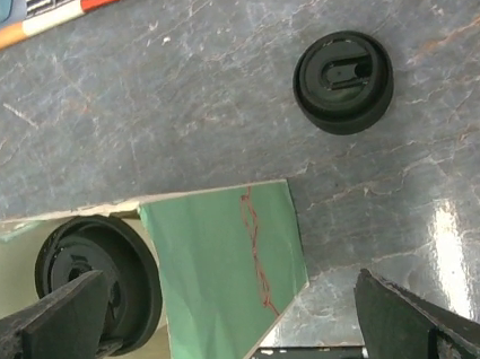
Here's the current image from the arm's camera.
left or right of the jaws: the black lid at pixel 345,75
Answer in a sentence.

Relative to the gripper, the black lid at pixel 345,75 is on the right.

How far ahead of your fingertips is the black lid at pixel 345,75, counting only the way the gripper faces? (Unit: mm) Answer in a sentence.

Measured along the approach axis, the fingertips are short of the black lid at pixel 345,75 by 267 mm.

